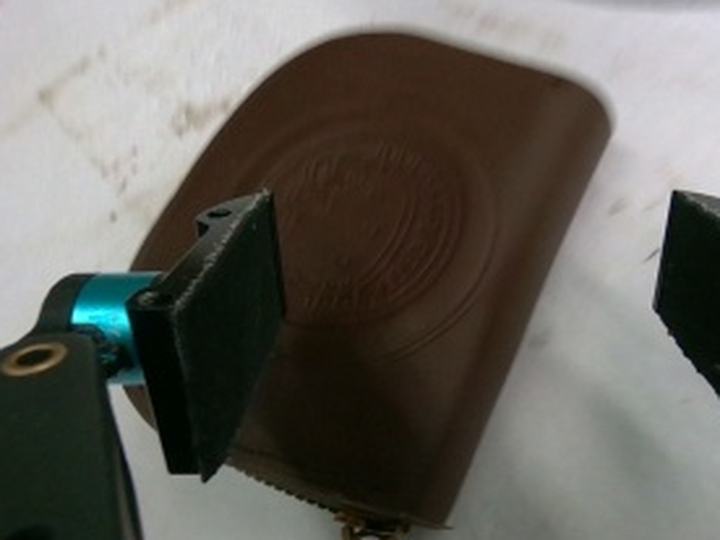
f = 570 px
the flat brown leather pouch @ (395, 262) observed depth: 4.4 inches.
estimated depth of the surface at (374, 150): 5.0 inches.
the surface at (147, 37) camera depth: 8.9 inches.
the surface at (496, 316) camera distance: 4.2 inches.
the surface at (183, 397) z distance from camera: 2.9 inches.
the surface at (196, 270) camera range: 3.1 inches.
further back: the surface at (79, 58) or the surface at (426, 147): The surface at (79, 58).
